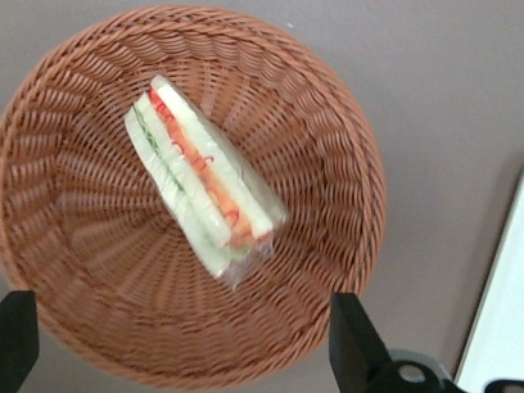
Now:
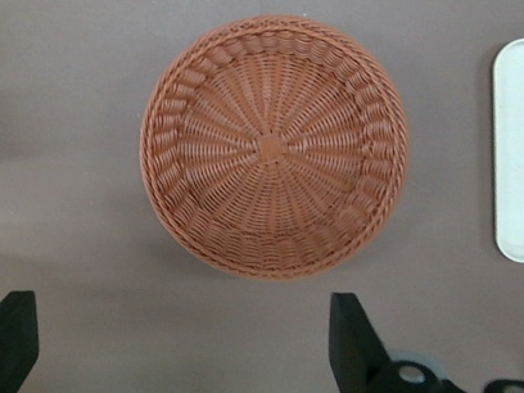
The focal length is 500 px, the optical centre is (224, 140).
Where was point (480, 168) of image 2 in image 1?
[459, 303]
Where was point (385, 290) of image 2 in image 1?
out of view
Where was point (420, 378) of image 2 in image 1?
on the gripper
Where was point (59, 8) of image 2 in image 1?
out of view
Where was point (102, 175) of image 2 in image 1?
out of view
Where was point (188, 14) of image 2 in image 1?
out of view
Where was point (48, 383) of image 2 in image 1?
out of view
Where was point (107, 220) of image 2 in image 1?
out of view
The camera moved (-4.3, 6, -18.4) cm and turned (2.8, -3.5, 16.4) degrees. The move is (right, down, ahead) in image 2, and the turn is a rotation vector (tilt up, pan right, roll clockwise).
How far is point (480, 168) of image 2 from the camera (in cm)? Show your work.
Match in image 1: (459, 303)
Lens distortion: small
Without the rotation = (459, 303) rotated by (-2.8, 3.5, -16.4) degrees = (543, 255)
Shift in y = 255 − 168 = 87 px
Pixels from centre = 255 − 140 = 115 px
Depth = (focal length × move down − pixels from centre × move ahead) ÷ shift = (500 × 6 − 115 × (-18.4)) ÷ 87 = (3000 − (-2116)) ÷ 87 = 5116 ÷ 87 = 58.8 cm
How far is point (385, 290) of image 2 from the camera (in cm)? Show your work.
Match in image 1: out of view, so can't triangulate
Estimated depth ≈ 61.7 cm
